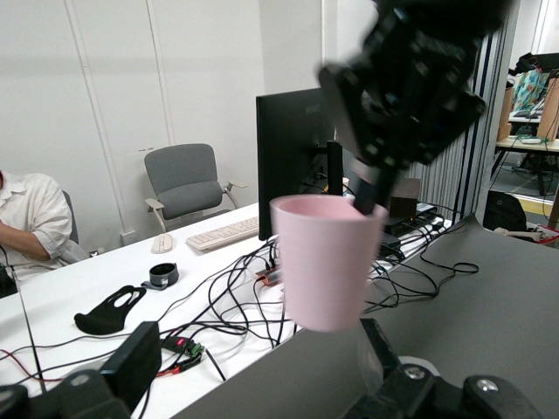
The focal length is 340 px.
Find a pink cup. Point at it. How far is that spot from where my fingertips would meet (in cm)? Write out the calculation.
Where the fingertips would meet: pixel (261, 341), depth ≈ 16.4 cm
Pink cup: pixel (328, 242), depth ≈ 24.2 cm
Ahead = object depth - fingertip depth = 24.2 - 16.4 = 7.8 cm
Right of the fingertips ≈ 4.4 cm
Down from the fingertips ≈ -4.1 cm
Total distance = √(ahead² + right² + down²) = √(7.8² + 4.4² + (-4.1)²) = 9.8 cm
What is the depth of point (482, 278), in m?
0.84
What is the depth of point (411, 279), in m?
0.85
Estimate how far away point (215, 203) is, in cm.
223.4
